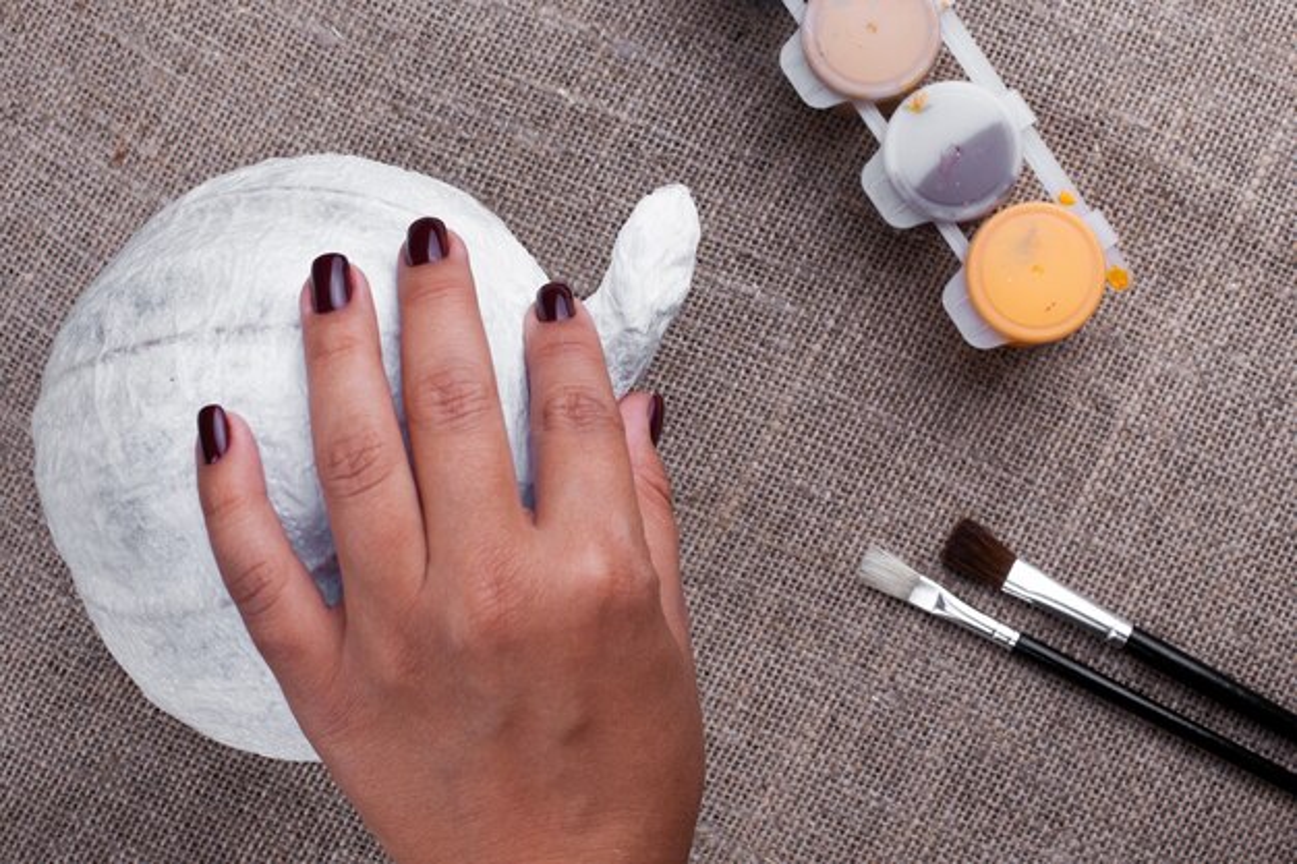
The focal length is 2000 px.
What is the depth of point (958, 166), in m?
0.462
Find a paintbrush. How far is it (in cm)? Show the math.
Location: (1059, 664)
Opposite edges: (865, 560), (1295, 788)
Span in pixels = √((1295 - 865)² + (788 - 560)²) = 487 px
True span ≈ 11.5 cm
Depth = focal length · true span / span in pixels = 2000 · 11.5 / 487 = 47.2 cm
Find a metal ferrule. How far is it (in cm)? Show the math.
Location: (1063, 601)
Opposite edges: (1010, 572), (1128, 635)
Span in pixels = √((1128 - 1010)² + (635 - 572)²) = 134 px
True span ≈ 3.2 cm
Depth = focal length · true span / span in pixels = 2000 · 3.2 / 134 = 47.8 cm
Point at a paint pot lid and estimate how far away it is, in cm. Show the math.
Location: (1034, 272)
Opposite edges: (1022, 204), (1049, 340)
Span in pixels = √((1049 - 1022)² + (340 - 204)²) = 139 px
True span ≈ 3.2 cm
Depth = focal length · true span / span in pixels = 2000 · 3.2 / 139 = 46.0 cm
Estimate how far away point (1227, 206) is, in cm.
48.1
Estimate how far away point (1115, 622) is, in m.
0.473
